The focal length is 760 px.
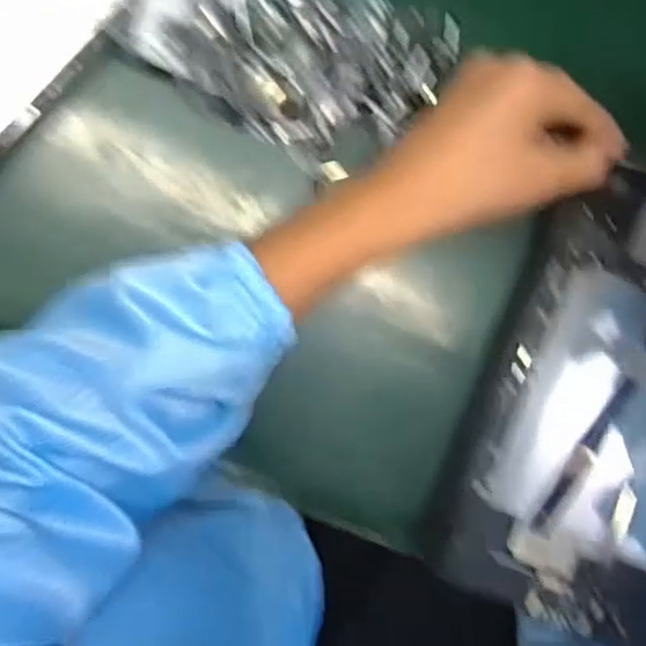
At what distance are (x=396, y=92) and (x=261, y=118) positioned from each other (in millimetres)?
74

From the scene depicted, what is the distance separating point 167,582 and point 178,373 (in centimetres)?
10.6

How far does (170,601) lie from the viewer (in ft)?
1.136

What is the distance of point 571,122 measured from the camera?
0.364m

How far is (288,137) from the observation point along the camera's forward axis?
1.285ft

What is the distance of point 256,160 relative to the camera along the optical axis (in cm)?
39.8

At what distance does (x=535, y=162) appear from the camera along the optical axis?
354mm

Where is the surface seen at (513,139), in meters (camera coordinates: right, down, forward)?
(0.088, -0.086, 0.346)

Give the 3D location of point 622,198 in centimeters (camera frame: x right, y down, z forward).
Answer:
(15.9, -6.7, 39.9)

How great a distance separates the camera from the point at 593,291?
1.318 ft

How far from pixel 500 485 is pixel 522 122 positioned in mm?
184

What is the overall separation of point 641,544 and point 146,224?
0.331 m

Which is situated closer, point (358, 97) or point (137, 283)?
point (137, 283)

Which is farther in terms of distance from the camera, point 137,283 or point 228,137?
point 228,137

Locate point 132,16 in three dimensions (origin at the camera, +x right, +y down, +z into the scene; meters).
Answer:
(-0.090, -0.146, 0.353)

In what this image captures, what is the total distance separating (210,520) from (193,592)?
56 millimetres

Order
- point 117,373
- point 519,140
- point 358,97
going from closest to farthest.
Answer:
1. point 117,373
2. point 519,140
3. point 358,97

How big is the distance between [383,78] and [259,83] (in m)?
0.067

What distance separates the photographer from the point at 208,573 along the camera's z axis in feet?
1.226

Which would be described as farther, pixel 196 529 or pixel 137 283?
pixel 196 529

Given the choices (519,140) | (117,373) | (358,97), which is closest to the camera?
(117,373)

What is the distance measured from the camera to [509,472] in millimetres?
400

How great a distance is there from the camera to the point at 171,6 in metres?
0.358
